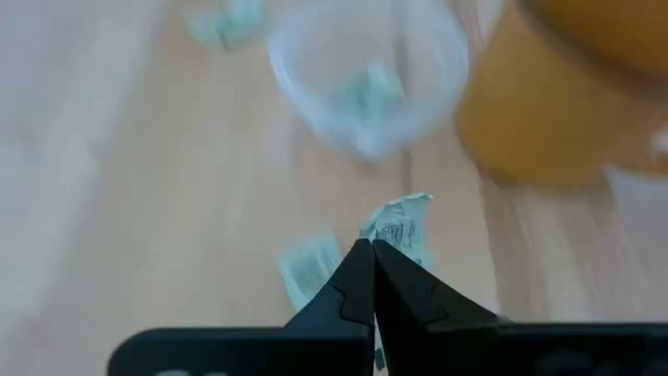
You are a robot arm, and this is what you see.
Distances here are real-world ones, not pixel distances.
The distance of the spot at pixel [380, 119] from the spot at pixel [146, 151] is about 15.1 cm.
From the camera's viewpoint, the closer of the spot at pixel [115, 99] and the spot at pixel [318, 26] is the spot at pixel [115, 99].
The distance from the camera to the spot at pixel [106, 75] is 23.7 cm.
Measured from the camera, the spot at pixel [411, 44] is 26.6 cm away.
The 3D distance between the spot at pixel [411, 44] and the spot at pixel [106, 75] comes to 22.6 cm.
